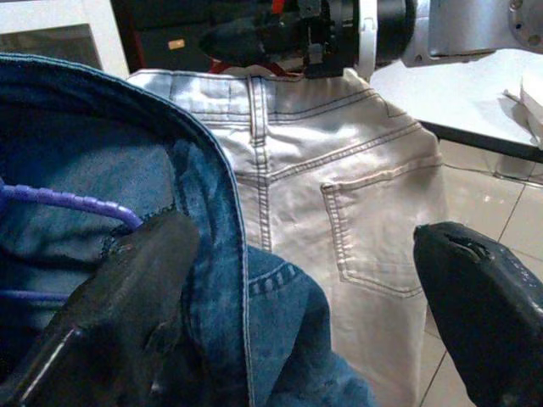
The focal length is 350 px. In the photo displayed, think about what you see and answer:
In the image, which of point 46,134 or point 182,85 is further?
point 182,85

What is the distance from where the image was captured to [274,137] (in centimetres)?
27.6

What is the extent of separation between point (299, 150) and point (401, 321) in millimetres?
230

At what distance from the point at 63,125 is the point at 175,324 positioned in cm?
12.2

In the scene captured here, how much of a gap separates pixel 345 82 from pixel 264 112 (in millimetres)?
74

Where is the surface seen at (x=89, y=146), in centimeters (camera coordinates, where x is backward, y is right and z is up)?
(-16.0, -8.5, 2.7)

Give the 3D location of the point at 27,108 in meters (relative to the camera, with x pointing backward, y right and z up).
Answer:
(-0.149, -0.106, 0.041)

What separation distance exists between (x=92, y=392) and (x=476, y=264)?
7.8 cm

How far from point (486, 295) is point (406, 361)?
1.264 feet

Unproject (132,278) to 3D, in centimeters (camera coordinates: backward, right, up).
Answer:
(-6.6, -2.7, -1.4)

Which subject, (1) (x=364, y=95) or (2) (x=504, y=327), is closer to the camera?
(2) (x=504, y=327)

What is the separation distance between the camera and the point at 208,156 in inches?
6.53

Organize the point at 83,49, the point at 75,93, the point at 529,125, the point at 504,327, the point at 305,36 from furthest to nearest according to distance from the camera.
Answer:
the point at 83,49 > the point at 529,125 > the point at 305,36 > the point at 75,93 > the point at 504,327

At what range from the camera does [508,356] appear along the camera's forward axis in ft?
0.213

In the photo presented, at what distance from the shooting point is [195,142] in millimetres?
167

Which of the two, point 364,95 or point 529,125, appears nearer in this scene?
point 364,95

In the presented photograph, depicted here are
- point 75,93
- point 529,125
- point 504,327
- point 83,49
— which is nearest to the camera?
point 504,327

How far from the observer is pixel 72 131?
0.157 m

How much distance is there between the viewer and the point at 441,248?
0.082m

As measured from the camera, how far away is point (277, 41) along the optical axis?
0.252 metres

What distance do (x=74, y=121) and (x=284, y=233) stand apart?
19.7 cm

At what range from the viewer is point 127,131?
165mm

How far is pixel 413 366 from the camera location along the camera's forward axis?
40.4cm
